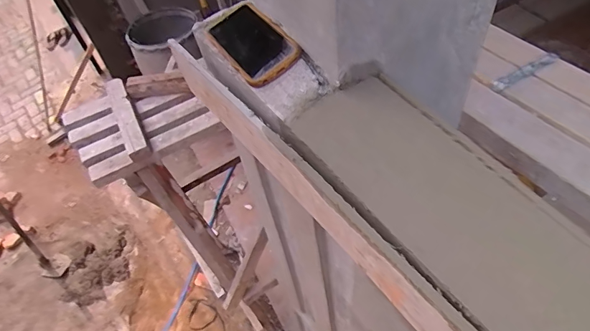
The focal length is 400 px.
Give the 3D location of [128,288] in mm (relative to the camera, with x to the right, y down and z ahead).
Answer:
(-928, 693, 2252)

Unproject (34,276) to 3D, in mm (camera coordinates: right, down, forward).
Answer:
(-1464, 628, 2292)

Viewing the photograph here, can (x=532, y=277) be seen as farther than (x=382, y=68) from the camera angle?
No

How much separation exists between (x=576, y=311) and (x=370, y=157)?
0.229 m

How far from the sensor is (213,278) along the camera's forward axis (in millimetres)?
1622

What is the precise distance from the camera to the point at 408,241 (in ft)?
1.207

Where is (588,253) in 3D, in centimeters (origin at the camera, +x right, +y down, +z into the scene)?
(25.5, 7.7, 33.2)

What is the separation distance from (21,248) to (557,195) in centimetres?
266.7

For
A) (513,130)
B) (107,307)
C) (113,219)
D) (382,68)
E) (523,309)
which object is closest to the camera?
(523,309)

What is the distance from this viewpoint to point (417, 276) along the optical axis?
34.2 centimetres

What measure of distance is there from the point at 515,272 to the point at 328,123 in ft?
0.807

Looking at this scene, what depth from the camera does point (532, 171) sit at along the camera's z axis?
32.05 inches

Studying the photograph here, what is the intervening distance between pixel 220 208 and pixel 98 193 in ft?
2.536

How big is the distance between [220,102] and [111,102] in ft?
2.469

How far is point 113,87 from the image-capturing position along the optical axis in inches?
47.89

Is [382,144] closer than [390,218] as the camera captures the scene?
No

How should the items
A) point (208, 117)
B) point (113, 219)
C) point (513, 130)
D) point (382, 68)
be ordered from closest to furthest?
1. point (382, 68)
2. point (513, 130)
3. point (208, 117)
4. point (113, 219)

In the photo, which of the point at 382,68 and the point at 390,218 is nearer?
the point at 390,218

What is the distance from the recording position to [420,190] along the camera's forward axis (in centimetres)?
39.8

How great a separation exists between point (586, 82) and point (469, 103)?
0.894 feet

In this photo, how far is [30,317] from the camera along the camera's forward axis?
217.8 centimetres

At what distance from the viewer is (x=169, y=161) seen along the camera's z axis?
2540 millimetres

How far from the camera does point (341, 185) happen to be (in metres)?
0.415
